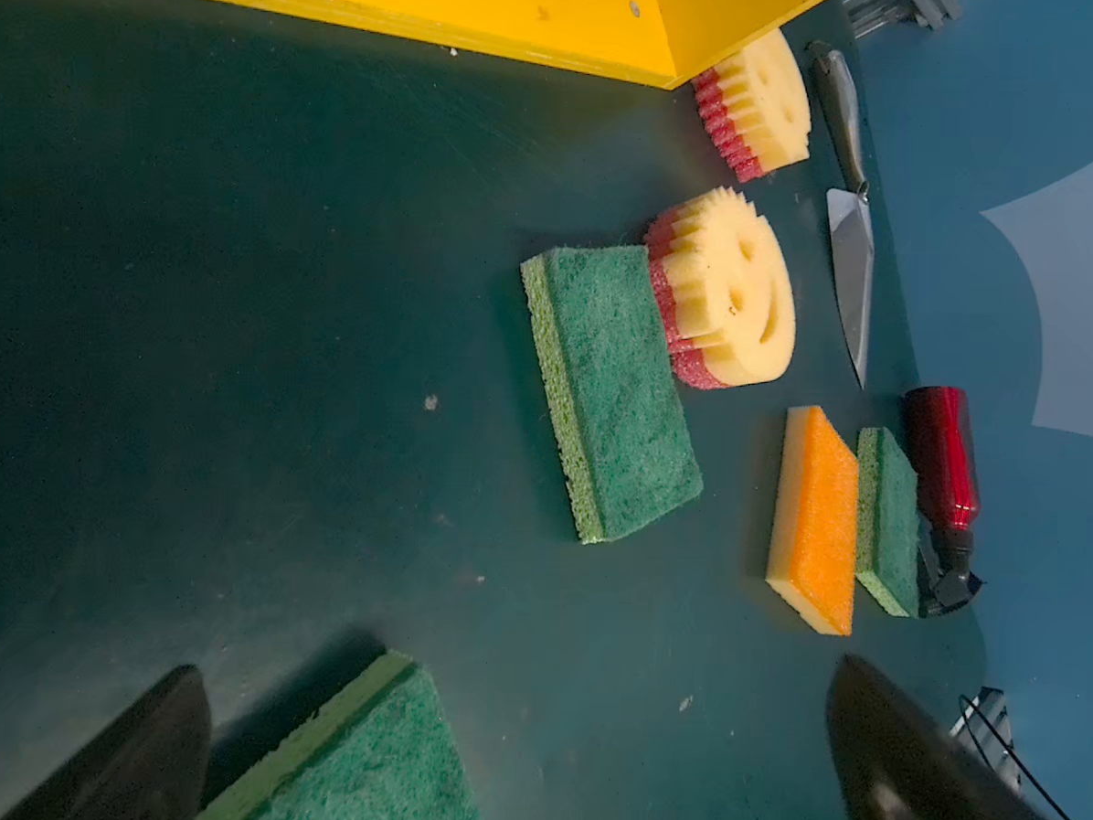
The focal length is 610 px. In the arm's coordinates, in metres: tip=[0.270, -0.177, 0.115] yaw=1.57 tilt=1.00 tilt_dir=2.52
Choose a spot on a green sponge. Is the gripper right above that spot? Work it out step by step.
Green sponge: pixel (631, 468)
Where the gripper would land: (248, 629)
Gap right in the picture ≈ 0.146 m
Gap up in the picture ≈ 0.046 m
Picture right, in the arm's axes = (cos(yaw), sin(yaw)) = (cos(1.57), sin(1.57)) = (0.001, 1.000)
Picture up, in the arm's axes = (-sin(yaw), cos(yaw)) = (-1.000, 0.001)
Move = gap right × picture right + gap up × picture up = 0.146 × (0.001, 1.000) + 0.046 × (-1.000, 0.001) = (-0.046, 0.146) m
Goal = tip + move = (0.270, -0.177) + (-0.046, 0.146) = (0.224, -0.031) m
Distance to move = √((-0.046)² + 0.146²) = 0.153 m
Lined up (within 0.02 m)? 0.153 ≥ 0.02, so no
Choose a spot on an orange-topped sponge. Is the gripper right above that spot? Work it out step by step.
Orange-topped sponge: pixel (814, 544)
Where the gripper would land: (248, 629)
Gap right in the picture ≈ 0.320 m
Gap up in the picture ≈ 0.015 m
Picture right, in the arm's axes = (cos(yaw), sin(yaw)) = (cos(1.57), sin(1.57)) = (0.001, 1.000)
Picture up, in the arm's axes = (-sin(yaw), cos(yaw)) = (-1.000, 0.001)
Move = gap right × picture right + gap up × picture up = 0.320 × (0.001, 1.000) + 0.015 × (-1.000, 0.001) = (-0.015, 0.320) m
Goal = tip + move = (0.270, -0.177) + (-0.015, 0.320) = (0.255, 0.143) m
Distance to move = √((-0.015)² + 0.320²) = 0.320 m
Lined up (within 0.02 m)? 0.320 ≥ 0.02, so no
